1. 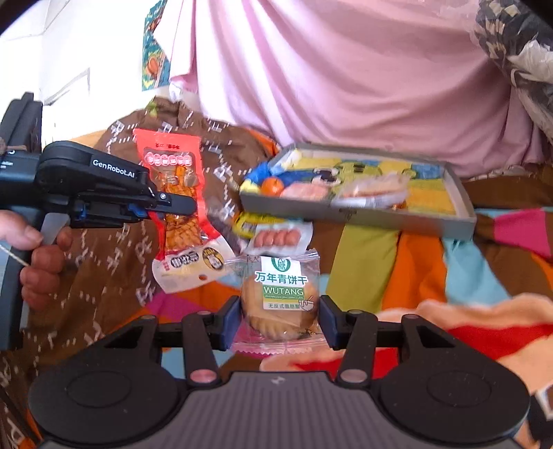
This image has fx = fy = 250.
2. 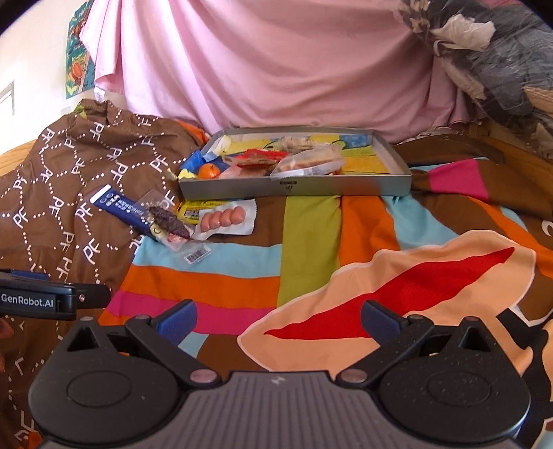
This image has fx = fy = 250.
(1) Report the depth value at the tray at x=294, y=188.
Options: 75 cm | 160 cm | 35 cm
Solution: 35 cm
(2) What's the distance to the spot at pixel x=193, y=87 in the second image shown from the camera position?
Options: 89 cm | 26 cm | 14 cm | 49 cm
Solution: 49 cm
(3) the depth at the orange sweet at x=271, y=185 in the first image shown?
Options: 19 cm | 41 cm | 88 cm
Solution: 41 cm
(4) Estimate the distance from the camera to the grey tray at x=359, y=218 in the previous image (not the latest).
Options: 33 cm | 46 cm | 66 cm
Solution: 33 cm
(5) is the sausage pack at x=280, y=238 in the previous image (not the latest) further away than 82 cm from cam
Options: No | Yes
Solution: No
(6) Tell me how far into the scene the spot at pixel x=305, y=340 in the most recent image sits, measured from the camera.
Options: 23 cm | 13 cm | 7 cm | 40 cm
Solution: 23 cm
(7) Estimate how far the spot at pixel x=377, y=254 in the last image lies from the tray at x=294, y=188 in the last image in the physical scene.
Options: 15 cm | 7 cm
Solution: 15 cm
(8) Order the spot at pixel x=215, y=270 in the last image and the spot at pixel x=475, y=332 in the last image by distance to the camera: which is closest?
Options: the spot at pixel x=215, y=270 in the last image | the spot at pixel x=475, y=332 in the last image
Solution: the spot at pixel x=475, y=332 in the last image
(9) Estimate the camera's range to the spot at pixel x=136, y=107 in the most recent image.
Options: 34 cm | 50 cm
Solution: 50 cm
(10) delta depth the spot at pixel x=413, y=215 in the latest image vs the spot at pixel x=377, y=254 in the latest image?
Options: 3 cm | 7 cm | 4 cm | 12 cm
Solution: 4 cm
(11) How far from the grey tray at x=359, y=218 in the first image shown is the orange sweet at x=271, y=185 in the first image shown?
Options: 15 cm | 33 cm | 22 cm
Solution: 15 cm
